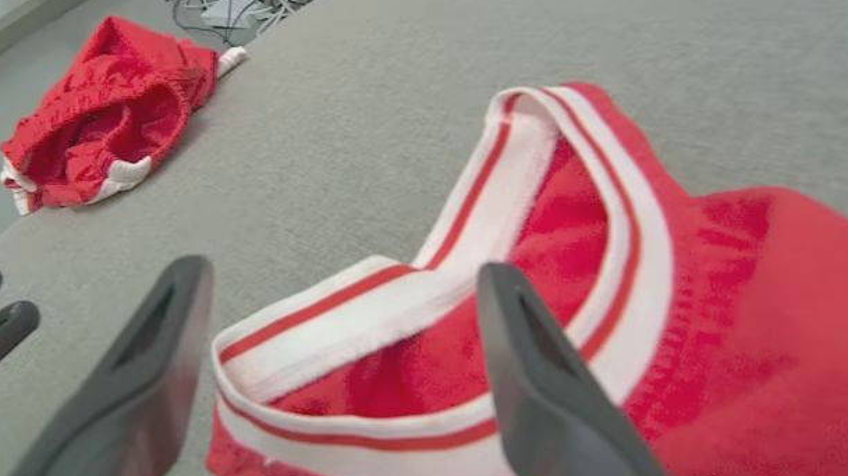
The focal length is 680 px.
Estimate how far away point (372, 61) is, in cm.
41.7
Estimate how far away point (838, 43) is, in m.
0.276
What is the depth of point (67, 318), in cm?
31.2
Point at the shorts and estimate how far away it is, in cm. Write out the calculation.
Location: (106, 112)
Endpoints: (32, 212), (175, 39)
Size in the image = sqrt((175 - 32)^2 + (212 - 39)^2) = 224 px
Actual size: about 15.0 cm
Depth = focal length * actual size / size in the image = 680 * 15.0 / 224 = 45.5 cm
